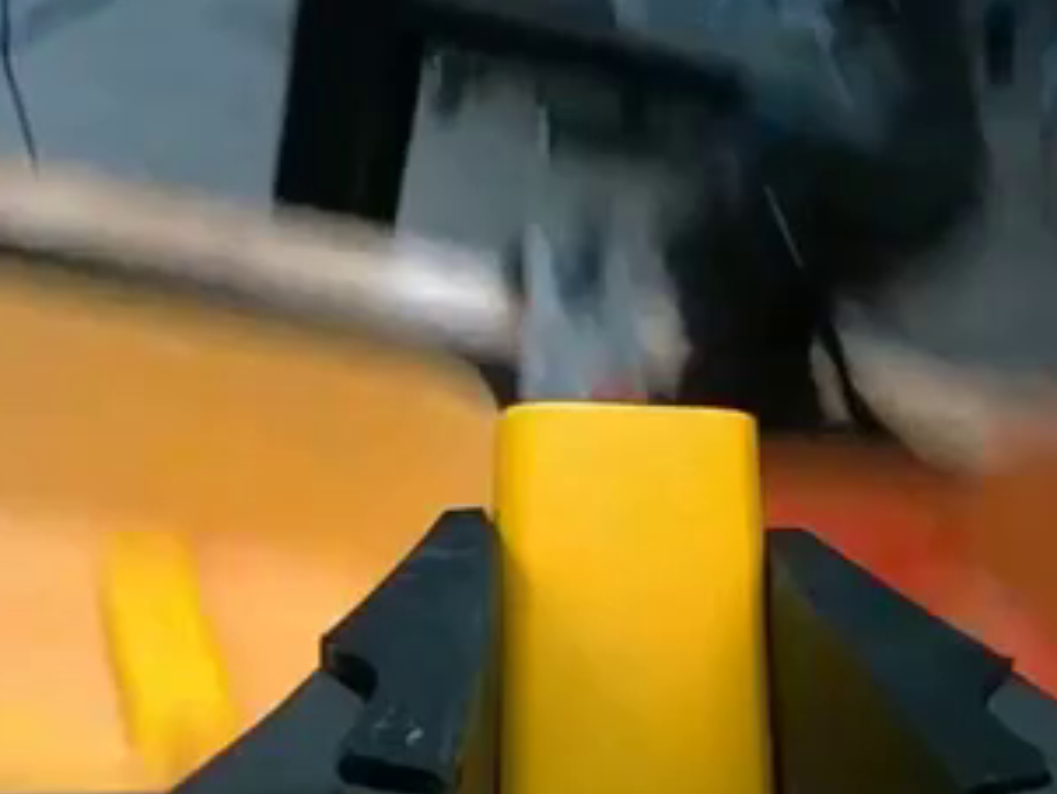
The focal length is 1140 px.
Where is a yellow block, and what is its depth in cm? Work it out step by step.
Pixel: (180, 722)
Edge pixels: (113, 670), (214, 644)
Size in pixels = √((214 − 113)² + (670 − 644)²) = 104 px
Actual size ≈ 2.6 cm
Depth = focal length × actual size ÷ size in pixels = 1140 × 2.6 ÷ 104 = 28.5 cm
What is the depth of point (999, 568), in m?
0.41
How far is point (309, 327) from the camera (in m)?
0.49
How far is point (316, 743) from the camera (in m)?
0.07
